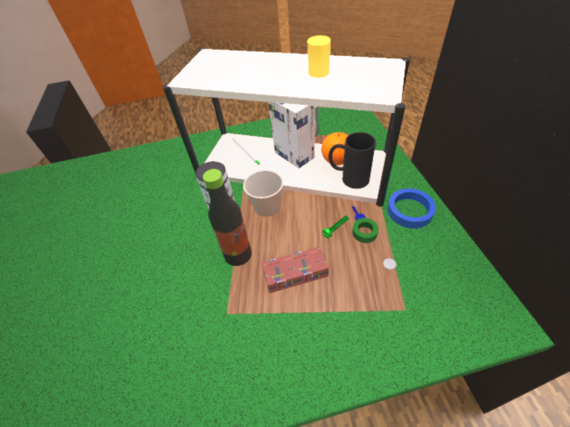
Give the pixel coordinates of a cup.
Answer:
[264,188]

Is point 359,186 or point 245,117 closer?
point 359,186

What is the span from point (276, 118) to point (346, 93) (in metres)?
0.224

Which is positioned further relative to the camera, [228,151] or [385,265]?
[228,151]

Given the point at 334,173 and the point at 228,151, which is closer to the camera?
the point at 334,173

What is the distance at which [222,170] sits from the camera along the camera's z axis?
712mm

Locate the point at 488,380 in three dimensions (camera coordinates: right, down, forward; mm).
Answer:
(730, 599, 1194)

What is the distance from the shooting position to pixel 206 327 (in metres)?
0.615

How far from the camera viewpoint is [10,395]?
22.18 inches

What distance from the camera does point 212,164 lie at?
0.728 m

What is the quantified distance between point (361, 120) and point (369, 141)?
27.5cm

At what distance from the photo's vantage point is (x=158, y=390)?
1.806ft

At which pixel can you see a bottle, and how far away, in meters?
(227, 221), 0.589 meters

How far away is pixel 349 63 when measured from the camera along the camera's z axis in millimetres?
695

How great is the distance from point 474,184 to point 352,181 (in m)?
0.493

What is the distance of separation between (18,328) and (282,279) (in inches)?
20.45

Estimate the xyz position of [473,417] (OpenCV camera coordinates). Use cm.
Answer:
(72.0, 78.1, 127.2)

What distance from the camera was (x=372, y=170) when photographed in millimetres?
830

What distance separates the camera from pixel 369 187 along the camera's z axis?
793mm

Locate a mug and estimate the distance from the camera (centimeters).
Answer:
[355, 159], 72.6 centimeters
